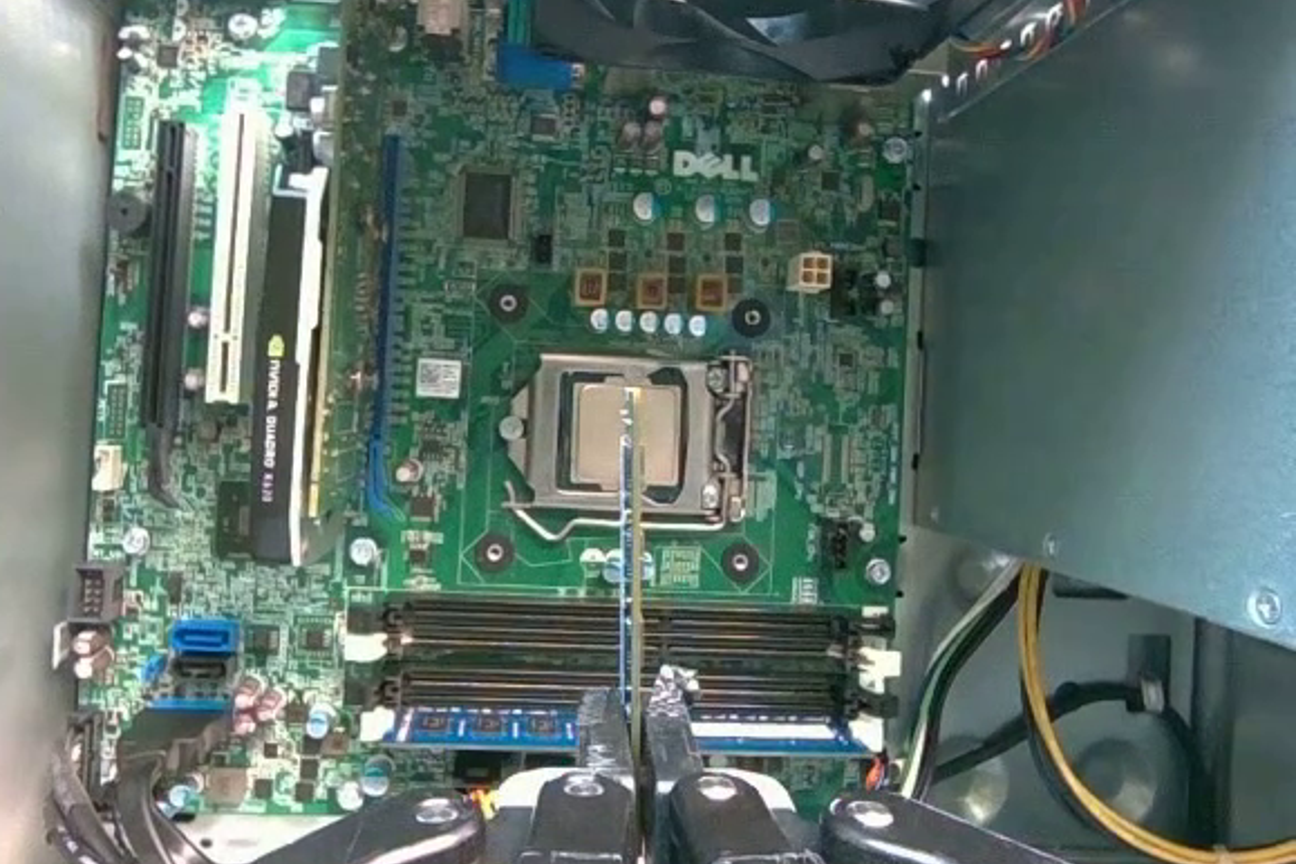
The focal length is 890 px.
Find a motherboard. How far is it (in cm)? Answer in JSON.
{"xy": [417, 242], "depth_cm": 26.9}
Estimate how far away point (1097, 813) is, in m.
0.23
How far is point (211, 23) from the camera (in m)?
0.27
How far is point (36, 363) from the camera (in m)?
0.24
